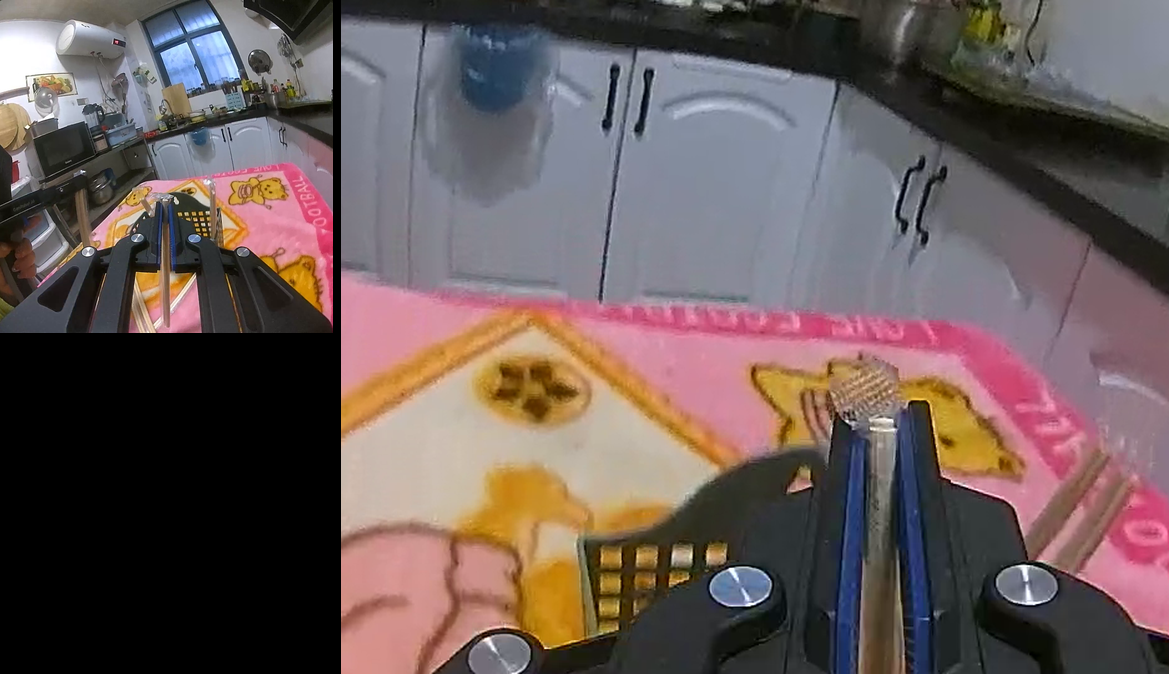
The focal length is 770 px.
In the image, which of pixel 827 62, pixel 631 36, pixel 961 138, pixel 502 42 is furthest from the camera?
pixel 827 62

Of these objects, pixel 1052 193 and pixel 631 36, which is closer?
pixel 1052 193

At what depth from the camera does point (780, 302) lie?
167.6 cm

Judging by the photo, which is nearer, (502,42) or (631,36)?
(502,42)

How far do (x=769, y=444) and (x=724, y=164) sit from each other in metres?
1.012

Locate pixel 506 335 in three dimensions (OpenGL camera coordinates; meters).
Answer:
(-0.209, -0.002, -0.623)

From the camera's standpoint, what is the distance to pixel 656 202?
4.924 feet

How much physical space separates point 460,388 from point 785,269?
3.729 ft

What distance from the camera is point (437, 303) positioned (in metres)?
0.641

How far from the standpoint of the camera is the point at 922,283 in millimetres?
1140

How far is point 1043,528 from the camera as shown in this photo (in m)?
0.271

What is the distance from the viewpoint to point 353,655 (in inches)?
12.87

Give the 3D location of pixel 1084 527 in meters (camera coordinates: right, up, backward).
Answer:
(0.119, -0.073, -0.261)

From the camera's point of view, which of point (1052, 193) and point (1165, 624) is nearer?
point (1165, 624)

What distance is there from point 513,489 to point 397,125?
1.097m

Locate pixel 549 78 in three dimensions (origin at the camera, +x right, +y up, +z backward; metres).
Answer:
(-0.389, 0.463, -1.330)

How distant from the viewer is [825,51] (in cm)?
145.2

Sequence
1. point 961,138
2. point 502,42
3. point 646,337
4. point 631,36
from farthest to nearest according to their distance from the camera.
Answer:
point 631,36
point 502,42
point 961,138
point 646,337

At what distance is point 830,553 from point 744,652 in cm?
1.6

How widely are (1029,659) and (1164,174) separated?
111.0 centimetres

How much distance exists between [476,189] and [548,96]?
0.231 m

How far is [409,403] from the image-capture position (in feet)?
1.698

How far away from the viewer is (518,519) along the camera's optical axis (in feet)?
1.459
